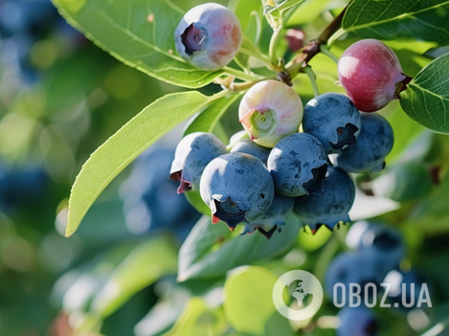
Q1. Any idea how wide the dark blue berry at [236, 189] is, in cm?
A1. Maybe 1.5 centimeters.

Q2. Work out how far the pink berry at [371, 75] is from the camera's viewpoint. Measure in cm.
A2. 17.9 centimeters or so.

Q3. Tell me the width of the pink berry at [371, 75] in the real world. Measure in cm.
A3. 1.4 centimeters or so.

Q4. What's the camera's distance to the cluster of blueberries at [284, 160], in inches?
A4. It's roughly 6.9 inches from the lens.

